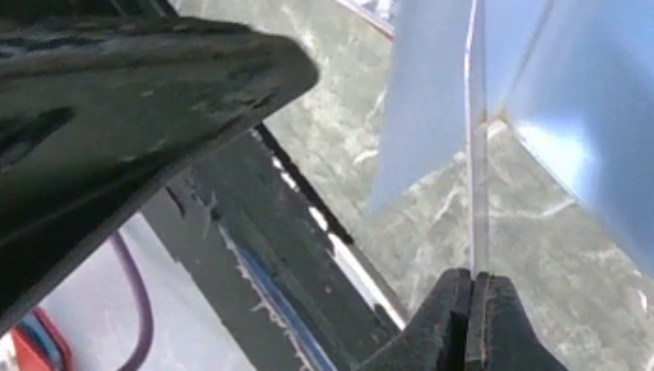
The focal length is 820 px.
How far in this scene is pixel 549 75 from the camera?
0.643 ft

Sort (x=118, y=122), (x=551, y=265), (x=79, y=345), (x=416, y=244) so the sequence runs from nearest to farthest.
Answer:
(x=118, y=122) → (x=551, y=265) → (x=416, y=244) → (x=79, y=345)

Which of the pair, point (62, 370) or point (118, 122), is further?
point (62, 370)

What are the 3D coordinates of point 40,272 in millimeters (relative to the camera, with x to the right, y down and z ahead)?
(-43, 14, 139)

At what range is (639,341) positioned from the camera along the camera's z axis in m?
0.21

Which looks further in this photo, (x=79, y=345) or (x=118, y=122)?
(x=79, y=345)

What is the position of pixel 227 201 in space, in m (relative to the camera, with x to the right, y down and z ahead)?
(-0.042, 0.007, 0.383)

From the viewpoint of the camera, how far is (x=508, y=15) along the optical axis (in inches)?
7.66

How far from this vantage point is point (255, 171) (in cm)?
35.8

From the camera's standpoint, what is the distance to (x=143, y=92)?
120 millimetres

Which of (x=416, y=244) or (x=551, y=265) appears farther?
(x=416, y=244)

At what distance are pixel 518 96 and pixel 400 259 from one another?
103 mm

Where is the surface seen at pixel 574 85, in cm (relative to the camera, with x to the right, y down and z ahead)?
(6.0, -2.5, 19.1)

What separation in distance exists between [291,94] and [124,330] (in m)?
0.46

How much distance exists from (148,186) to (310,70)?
3.2 centimetres

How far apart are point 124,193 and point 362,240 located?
7.08 inches

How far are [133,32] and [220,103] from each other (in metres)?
0.02

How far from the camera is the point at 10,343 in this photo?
71.9 cm

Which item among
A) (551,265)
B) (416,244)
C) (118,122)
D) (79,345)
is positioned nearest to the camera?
(118,122)

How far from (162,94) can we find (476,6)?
3.69 inches

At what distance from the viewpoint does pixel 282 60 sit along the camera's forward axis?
12.4cm

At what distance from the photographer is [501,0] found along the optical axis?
0.628 feet

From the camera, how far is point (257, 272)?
14.95 inches
